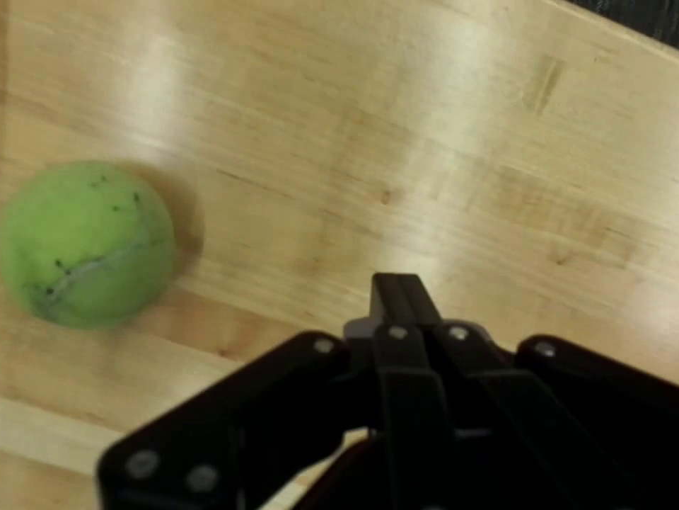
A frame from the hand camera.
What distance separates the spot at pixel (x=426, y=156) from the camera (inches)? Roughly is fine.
About 10 inches from the camera.
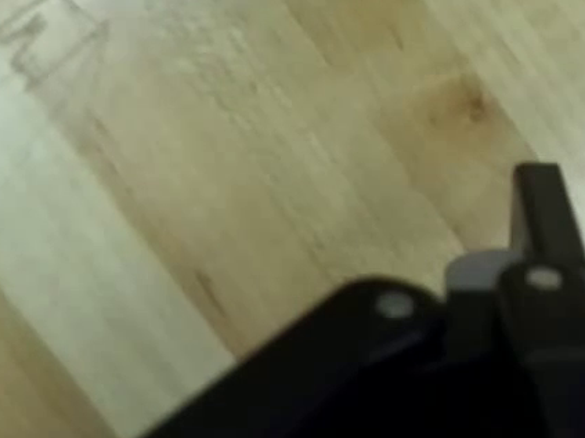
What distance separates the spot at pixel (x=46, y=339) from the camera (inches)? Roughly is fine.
About 8 inches from the camera.
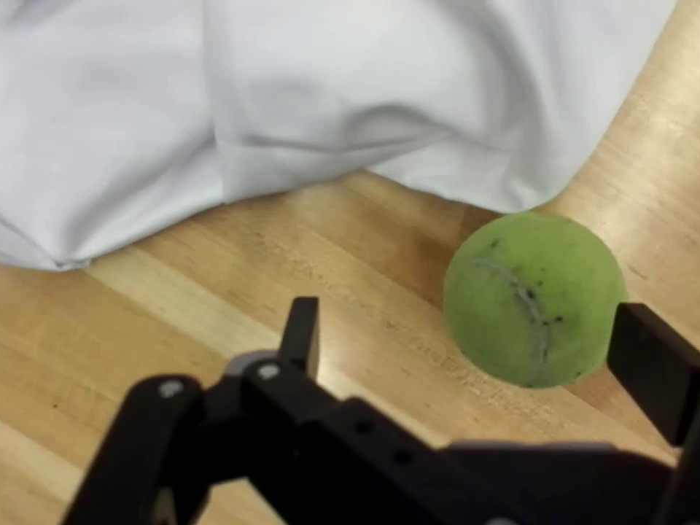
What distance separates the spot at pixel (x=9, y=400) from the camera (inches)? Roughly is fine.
About 11 inches from the camera.
